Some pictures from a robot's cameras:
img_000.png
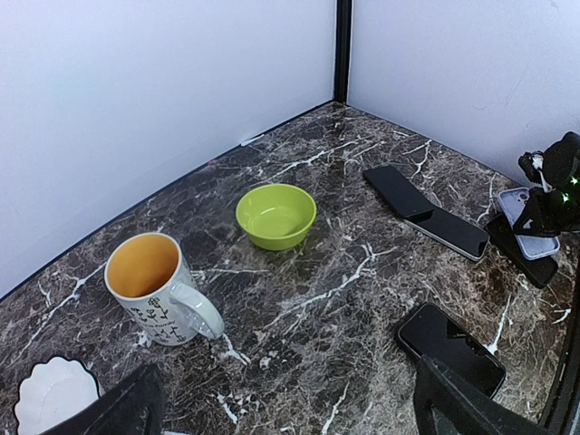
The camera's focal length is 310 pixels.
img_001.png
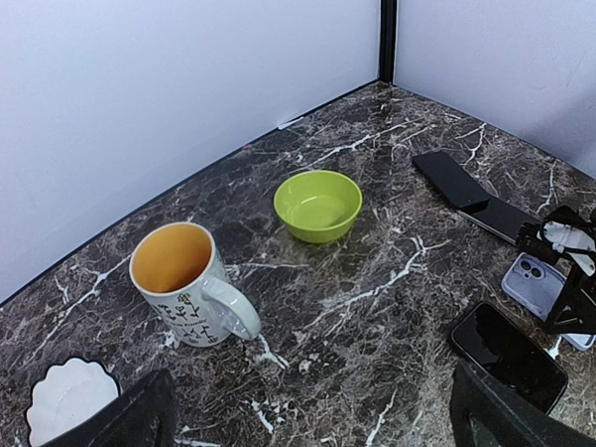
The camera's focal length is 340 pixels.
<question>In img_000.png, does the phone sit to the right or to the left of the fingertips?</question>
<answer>right</answer>
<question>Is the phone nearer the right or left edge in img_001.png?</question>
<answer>right</answer>
